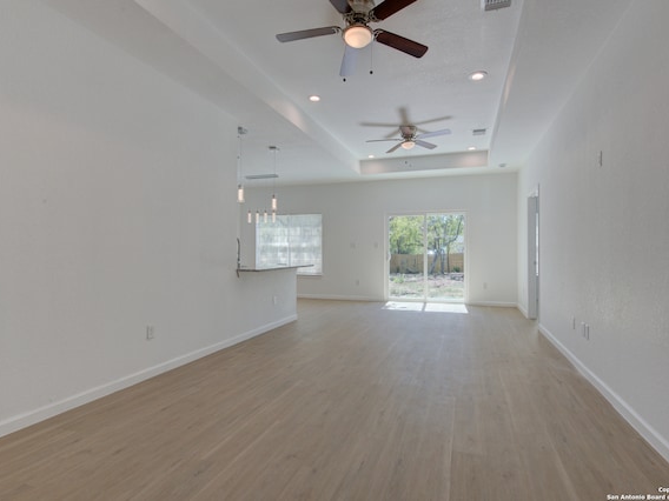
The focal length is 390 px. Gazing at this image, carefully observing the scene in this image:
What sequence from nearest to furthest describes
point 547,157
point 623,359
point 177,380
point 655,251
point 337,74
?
1. point 655,251
2. point 623,359
3. point 177,380
4. point 337,74
5. point 547,157

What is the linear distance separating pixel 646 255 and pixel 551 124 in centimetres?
294

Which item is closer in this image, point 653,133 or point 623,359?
point 653,133

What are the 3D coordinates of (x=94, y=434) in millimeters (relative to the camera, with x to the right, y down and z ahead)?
(-1478, 1136, 2385)

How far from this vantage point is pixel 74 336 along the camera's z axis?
2785 millimetres

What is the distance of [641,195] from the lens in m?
2.46

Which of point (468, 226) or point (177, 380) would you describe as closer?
point (177, 380)

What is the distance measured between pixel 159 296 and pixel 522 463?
3.10 metres

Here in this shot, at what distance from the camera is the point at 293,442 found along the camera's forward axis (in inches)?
90.6

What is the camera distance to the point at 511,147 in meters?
5.97

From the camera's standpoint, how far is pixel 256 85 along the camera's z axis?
3.96 m

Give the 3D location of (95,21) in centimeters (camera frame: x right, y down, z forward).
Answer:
(-168, -161, 272)

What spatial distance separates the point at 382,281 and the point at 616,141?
6114 millimetres

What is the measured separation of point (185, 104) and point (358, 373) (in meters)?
3.12

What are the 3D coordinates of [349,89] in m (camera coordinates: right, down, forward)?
(0.17, -1.86, 4.51)

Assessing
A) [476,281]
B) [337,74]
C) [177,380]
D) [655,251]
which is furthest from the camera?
[476,281]

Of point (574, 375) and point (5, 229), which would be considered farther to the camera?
point (574, 375)

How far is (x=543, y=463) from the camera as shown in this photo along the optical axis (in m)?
2.07

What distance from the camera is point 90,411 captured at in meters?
2.73

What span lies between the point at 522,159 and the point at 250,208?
6.23 m

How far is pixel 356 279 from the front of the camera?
8896 millimetres

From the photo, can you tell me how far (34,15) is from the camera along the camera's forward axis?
2.52 meters

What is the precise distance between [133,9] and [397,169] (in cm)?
592
